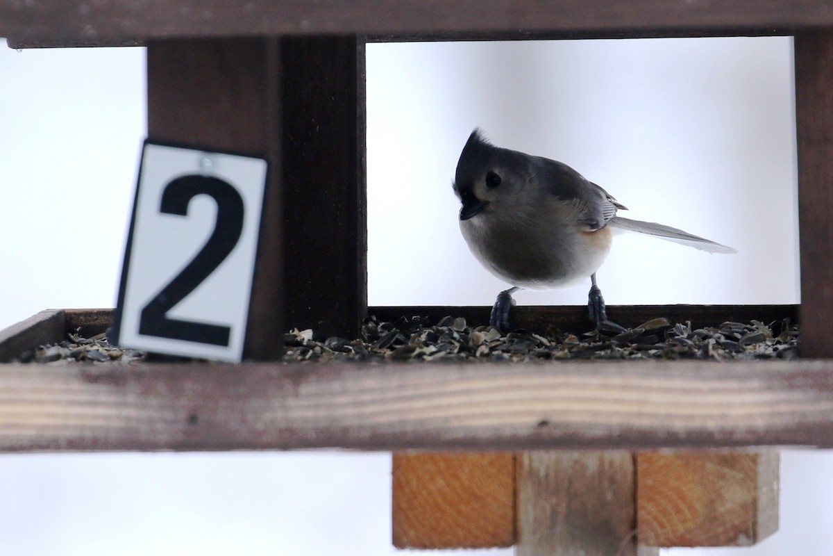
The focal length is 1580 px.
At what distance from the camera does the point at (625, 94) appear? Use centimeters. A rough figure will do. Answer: 106 cm
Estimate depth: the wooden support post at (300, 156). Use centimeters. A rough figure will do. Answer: 82 cm
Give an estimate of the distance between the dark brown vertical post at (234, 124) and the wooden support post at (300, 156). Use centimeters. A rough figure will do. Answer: 19 cm
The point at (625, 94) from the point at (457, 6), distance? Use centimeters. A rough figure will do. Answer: 47 cm
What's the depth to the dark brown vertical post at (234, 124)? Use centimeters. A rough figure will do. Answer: 64 cm
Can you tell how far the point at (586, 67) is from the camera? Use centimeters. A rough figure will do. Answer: 108 cm
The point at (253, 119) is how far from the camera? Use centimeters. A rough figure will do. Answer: 64 cm
